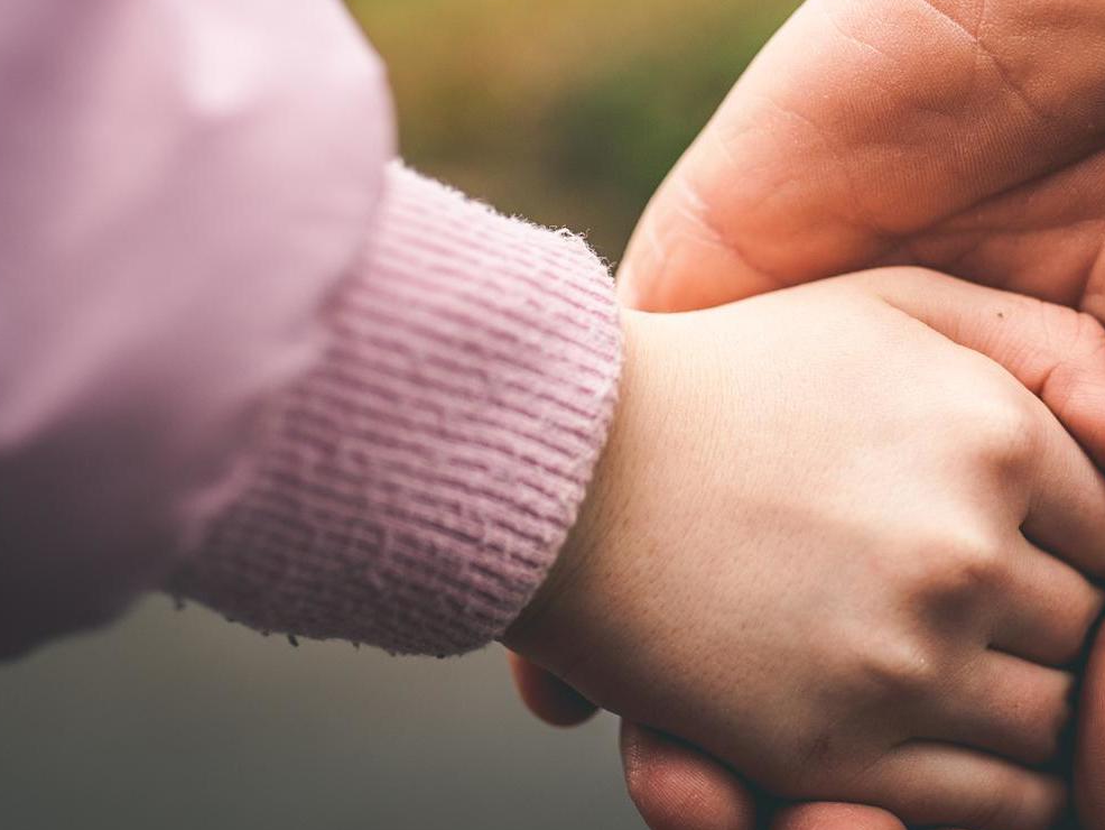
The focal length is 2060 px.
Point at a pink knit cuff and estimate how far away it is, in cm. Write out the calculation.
Pixel: (424, 439)
Edge pixels: (306, 633), (550, 232)
Size in pixels = sqrt((550 - 306)^2 + (633 - 232)^2) = 469 px
Real size: about 6.3 cm
Distance from the camera = focal length * real size / size in pixels = 2060 * 6.3 / 469 = 27.7 cm
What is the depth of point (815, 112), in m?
0.347
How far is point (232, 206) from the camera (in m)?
0.242
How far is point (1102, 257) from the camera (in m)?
0.357
